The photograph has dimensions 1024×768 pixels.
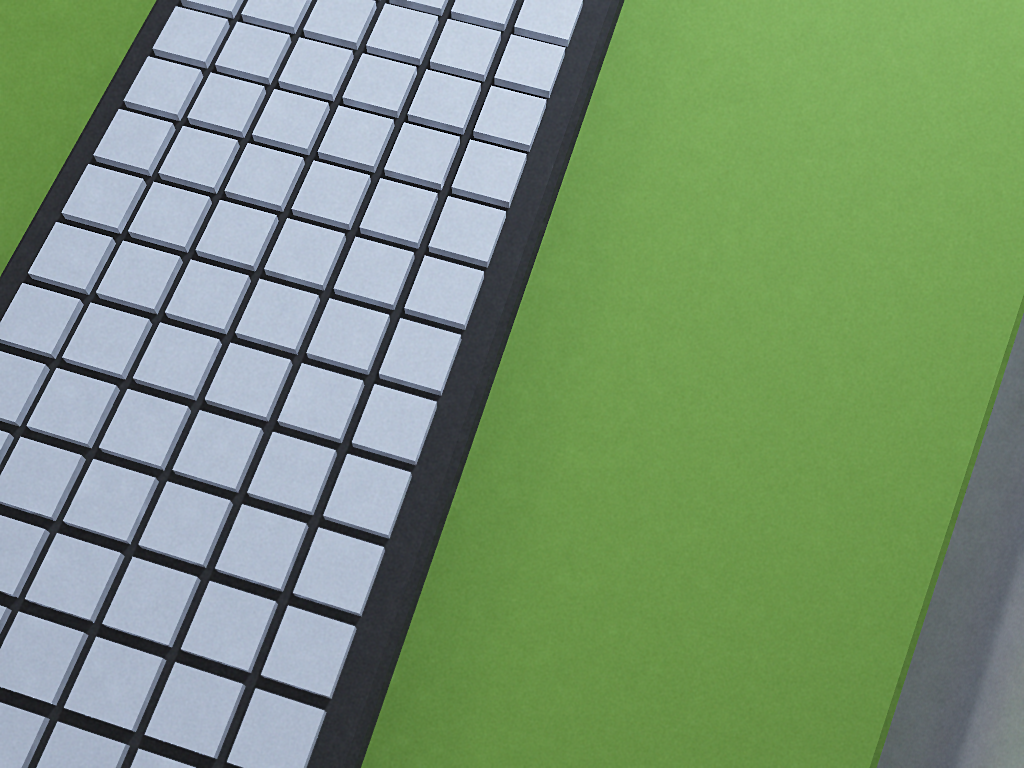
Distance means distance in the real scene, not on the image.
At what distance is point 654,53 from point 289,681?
0.689ft

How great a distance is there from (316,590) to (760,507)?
0.11m

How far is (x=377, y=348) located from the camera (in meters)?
0.28

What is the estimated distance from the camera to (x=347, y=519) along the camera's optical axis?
25.9 cm

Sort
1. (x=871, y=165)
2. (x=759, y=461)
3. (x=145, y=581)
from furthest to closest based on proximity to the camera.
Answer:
(x=871, y=165), (x=759, y=461), (x=145, y=581)

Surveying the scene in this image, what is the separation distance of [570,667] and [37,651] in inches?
4.71

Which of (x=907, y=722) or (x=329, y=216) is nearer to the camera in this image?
(x=329, y=216)

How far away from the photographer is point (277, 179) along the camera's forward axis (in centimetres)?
29.7

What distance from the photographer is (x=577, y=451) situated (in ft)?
0.93

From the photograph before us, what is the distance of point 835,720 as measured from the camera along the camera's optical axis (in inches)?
10.16

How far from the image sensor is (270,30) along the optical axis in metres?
0.32

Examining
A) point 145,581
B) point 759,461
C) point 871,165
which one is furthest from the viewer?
point 871,165

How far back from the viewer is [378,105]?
30.7cm

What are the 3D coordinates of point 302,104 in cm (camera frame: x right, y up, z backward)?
(-5.8, 7.7, -30.7)

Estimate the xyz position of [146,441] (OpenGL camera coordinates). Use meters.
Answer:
(-0.087, -0.014, -0.267)

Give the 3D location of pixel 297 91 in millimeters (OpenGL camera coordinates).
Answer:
(-60, 82, -313)

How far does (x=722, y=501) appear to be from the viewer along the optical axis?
28.0cm

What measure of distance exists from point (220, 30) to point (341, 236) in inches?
3.08

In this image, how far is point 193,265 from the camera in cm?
28.6

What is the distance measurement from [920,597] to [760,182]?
122 millimetres

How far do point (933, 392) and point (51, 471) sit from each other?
221 millimetres

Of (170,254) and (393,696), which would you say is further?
(170,254)
